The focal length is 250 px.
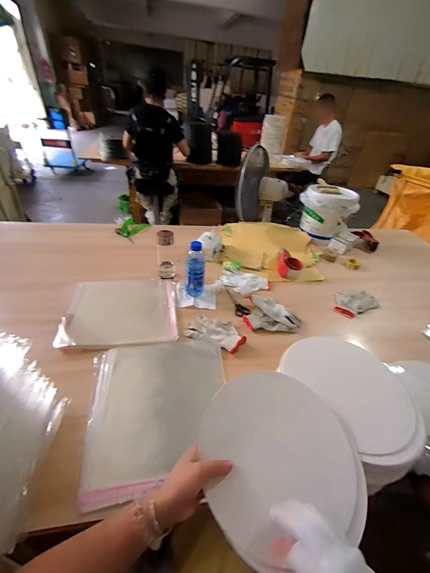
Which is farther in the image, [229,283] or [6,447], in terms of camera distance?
[229,283]

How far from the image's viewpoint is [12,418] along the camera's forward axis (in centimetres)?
42.9

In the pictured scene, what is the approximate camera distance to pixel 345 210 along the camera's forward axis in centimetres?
117.2

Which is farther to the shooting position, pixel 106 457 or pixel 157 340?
pixel 157 340

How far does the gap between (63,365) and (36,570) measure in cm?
42.8

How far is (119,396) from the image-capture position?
598 millimetres

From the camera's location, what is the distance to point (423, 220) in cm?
193.5

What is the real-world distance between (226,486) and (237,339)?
0.41 meters

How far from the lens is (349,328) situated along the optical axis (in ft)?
2.75

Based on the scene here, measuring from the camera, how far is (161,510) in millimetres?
313

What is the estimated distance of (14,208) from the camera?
7.207ft

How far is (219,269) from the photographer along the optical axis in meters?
1.08

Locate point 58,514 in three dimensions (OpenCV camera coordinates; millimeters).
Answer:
(-268, 391, 424)

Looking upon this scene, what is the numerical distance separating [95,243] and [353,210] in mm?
1235

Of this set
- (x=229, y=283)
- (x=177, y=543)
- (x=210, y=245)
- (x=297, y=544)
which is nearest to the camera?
(x=297, y=544)

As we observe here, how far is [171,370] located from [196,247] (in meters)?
0.39

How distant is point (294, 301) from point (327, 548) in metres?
0.72

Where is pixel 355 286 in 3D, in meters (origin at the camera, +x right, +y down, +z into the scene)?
(0.604, 0.001, 1.064)

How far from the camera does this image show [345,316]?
2.914ft

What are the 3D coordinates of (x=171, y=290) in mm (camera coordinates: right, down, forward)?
(-157, 13, 901)

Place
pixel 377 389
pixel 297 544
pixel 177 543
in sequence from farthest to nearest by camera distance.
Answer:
pixel 177 543, pixel 377 389, pixel 297 544

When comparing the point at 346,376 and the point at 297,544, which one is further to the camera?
the point at 346,376

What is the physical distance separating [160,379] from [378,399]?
1.580ft
